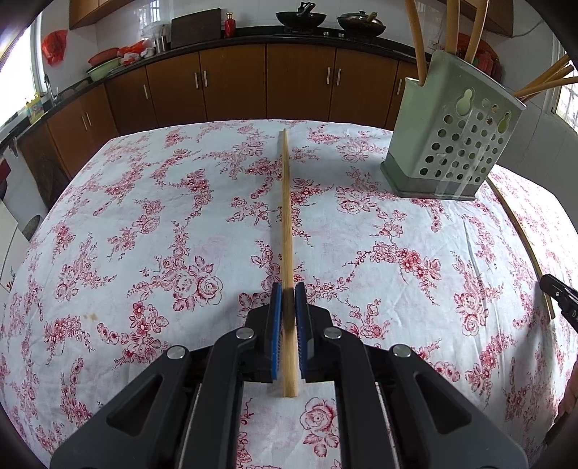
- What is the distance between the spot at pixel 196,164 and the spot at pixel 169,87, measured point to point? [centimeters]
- 130.8 centimeters
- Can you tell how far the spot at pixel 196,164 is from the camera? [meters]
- 0.216 meters
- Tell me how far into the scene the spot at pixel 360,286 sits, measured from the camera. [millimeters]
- 135 millimeters
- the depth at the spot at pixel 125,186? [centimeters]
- 19.5 centimeters
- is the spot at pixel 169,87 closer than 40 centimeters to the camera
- No
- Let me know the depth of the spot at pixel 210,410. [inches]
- 1.5 inches
